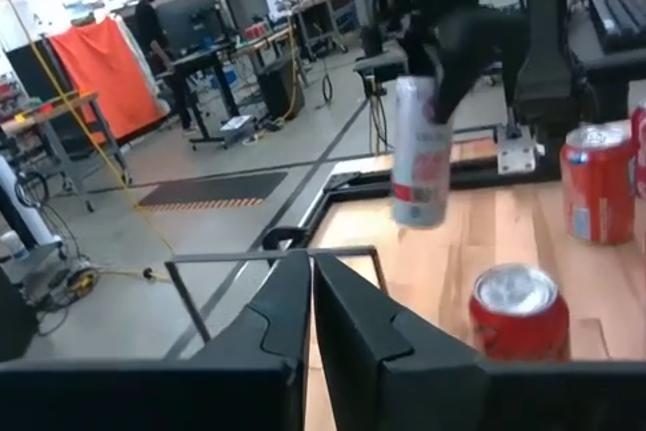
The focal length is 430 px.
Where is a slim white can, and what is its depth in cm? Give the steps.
Position in the image: (421, 151)
Opposite edges: (417, 227), (425, 77)
Span in the image = √((425 − 417)² + (227 − 77)²) = 150 px
Real span ≈ 15.2 cm
Distance from the camera = focal length × real span / span in the image = 430 × 15.2 / 150 = 43.6 cm
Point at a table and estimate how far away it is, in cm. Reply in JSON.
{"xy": [428, 264], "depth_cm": 55.6}
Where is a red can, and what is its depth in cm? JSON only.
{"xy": [521, 310], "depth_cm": 29.2}
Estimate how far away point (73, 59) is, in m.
4.982
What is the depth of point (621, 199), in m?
0.456
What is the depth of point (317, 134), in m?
4.111
